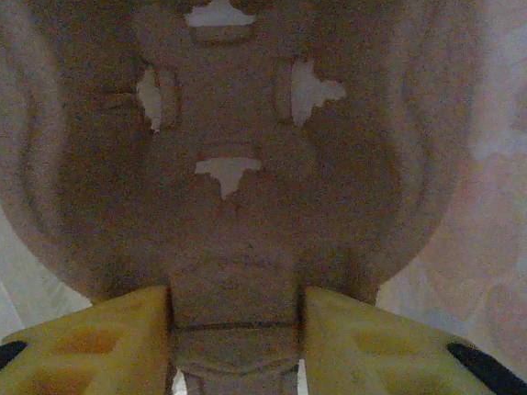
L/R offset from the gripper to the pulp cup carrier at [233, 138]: Left 0.001 m.
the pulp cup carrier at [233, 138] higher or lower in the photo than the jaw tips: Higher.
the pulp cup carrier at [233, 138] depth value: 0.112 m.
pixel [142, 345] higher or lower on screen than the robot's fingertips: Lower.
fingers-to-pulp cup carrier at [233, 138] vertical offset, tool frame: Up 0.032 m.
